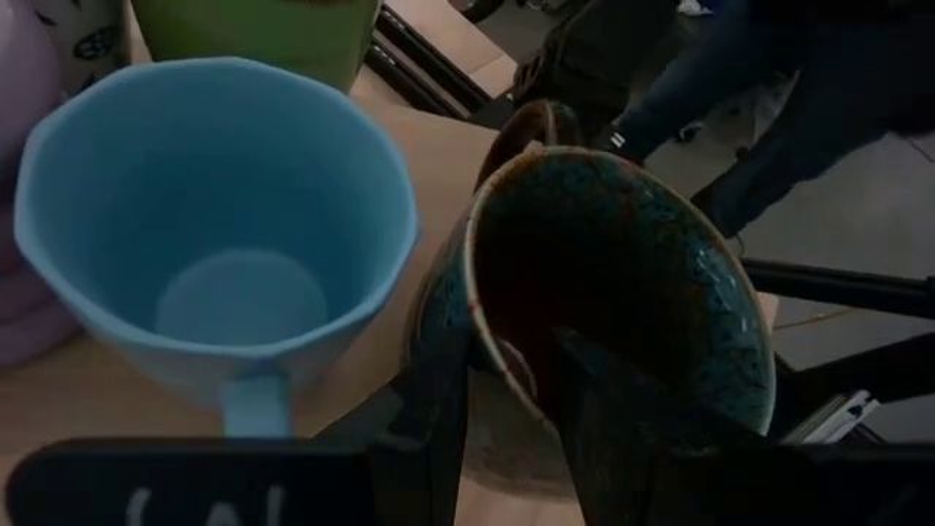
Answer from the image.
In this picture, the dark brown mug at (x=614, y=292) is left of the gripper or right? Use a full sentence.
To bring the tool in line with the dark brown mug at (x=614, y=292), nudge it right.

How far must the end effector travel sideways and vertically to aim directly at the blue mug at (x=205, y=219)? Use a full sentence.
To face the blue mug at (x=205, y=219) head-on, the hand should translate 10.6 cm to the left and 1.4 cm up.

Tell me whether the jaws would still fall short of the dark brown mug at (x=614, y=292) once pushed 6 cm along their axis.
yes

